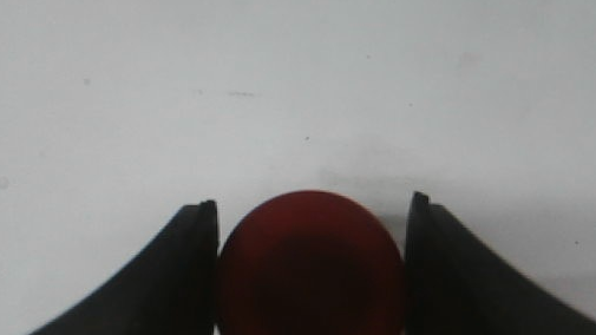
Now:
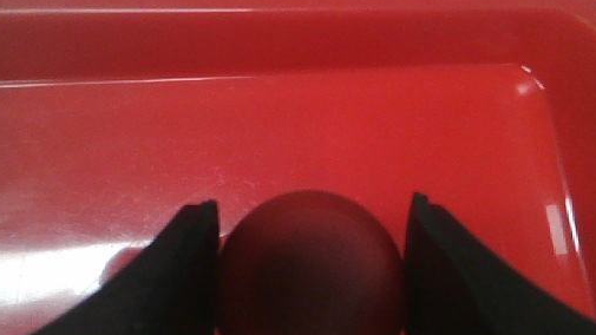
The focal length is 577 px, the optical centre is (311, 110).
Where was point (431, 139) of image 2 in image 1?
out of view
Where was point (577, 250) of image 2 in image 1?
out of view
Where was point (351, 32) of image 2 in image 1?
out of view
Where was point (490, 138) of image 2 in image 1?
out of view
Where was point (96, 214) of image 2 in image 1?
out of view
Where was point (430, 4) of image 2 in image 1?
out of view
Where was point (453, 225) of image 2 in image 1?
on the gripper
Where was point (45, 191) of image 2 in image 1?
out of view
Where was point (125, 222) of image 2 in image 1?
out of view
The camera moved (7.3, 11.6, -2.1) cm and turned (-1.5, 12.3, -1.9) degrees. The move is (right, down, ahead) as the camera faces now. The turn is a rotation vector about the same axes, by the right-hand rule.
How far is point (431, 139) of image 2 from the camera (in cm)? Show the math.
Same point in image 1: out of view, so can't triangulate
Depth by eye ≈ 21.7 cm
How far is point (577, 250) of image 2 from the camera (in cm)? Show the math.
Same point in image 1: out of view, so can't triangulate
Depth by eye ≈ 21.4 cm
